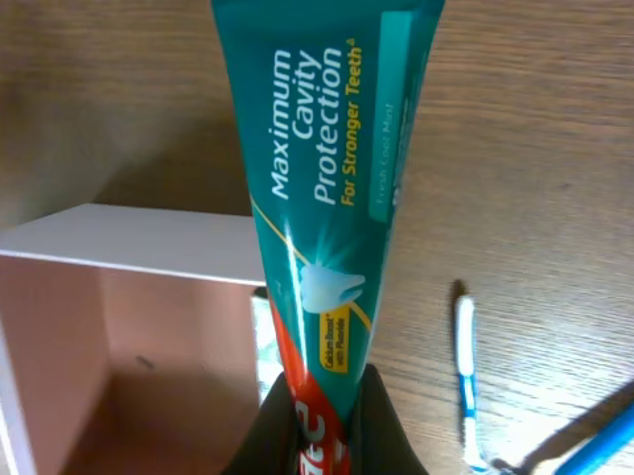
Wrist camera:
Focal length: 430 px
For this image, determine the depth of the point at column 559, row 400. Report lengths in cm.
about 25.8 cm

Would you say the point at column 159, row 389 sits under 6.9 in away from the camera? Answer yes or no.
no

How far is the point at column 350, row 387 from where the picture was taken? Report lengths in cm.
about 7.3 cm

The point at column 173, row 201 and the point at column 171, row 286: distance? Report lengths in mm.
about 62 mm

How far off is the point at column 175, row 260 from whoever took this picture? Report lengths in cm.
about 19.0 cm

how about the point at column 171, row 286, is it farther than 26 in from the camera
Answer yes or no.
no

